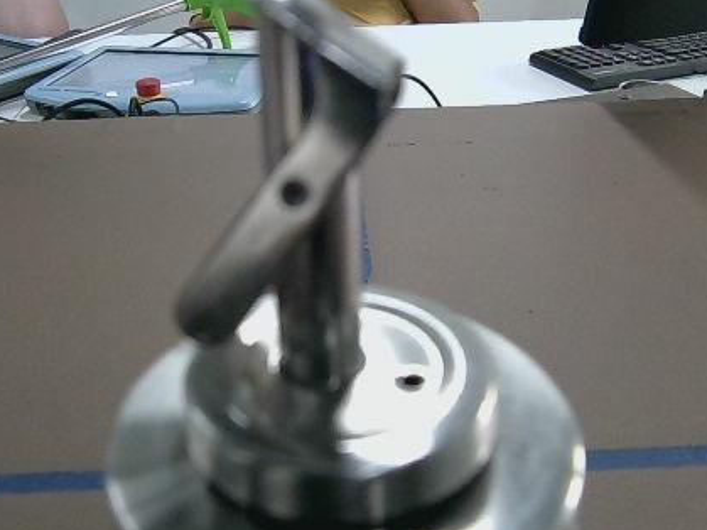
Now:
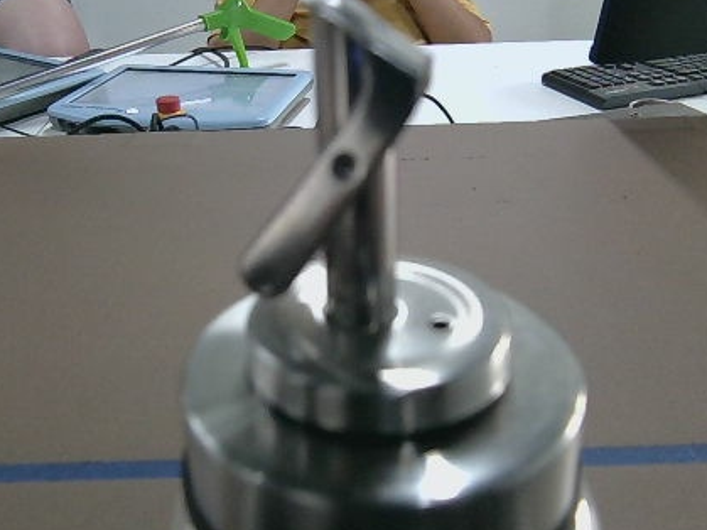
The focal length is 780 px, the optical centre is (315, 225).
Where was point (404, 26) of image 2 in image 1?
[390, 6]
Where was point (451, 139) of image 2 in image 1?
[438, 123]
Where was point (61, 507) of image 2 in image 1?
[29, 521]
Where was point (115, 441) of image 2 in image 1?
[87, 449]
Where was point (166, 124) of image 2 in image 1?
[145, 108]
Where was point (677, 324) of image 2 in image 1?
[671, 318]
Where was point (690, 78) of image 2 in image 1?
[680, 58]
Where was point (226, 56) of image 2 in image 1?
[209, 37]
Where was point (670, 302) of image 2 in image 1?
[664, 295]
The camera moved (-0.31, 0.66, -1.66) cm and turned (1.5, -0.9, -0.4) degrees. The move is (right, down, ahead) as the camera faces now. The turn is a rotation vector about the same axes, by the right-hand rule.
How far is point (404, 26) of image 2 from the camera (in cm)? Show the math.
Same point in image 1: (390, 6)
Lens distortion: small
Without the rotation = (390, 6) rotated by (-1.5, 0.9, 0.4) degrees = (403, 28)
Shift in y = 28 - 26 = 2 px, too small to triangulate
Depth: about 152.3 cm
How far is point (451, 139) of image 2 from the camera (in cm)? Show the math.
Same point in image 1: (438, 123)
Lens distortion: small
Without the rotation = (438, 123) rotated by (-1.5, 0.9, 0.4) degrees = (451, 144)
Shift in y = 144 - 139 = 5 px, too small to triangulate
Depth: about 64.5 cm
